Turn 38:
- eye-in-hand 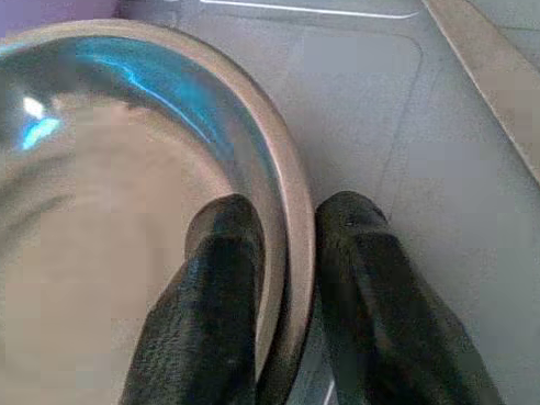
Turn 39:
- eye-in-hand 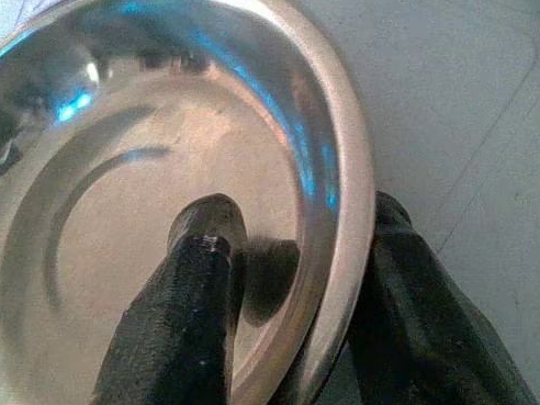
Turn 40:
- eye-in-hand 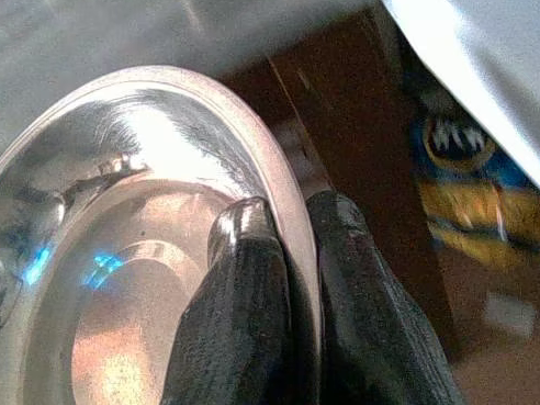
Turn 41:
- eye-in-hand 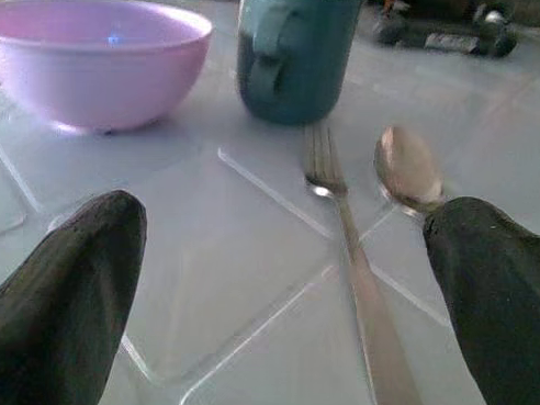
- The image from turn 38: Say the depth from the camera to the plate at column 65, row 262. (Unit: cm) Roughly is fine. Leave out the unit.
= 14
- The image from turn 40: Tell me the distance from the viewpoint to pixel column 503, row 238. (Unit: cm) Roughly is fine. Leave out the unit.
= 63
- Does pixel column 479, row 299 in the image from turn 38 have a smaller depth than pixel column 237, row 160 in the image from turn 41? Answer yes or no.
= Yes
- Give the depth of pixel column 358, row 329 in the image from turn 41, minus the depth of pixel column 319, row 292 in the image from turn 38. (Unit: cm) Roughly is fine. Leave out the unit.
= 8
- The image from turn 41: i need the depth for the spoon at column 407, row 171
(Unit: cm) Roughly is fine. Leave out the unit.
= 25
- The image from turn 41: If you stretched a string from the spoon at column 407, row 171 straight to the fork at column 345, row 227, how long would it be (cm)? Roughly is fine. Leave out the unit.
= 6
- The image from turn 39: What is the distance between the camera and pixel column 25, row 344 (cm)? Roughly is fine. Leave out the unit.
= 13
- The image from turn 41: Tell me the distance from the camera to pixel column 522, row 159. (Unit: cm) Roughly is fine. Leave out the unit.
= 34
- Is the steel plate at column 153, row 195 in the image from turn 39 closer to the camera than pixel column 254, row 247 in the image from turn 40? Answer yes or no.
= No
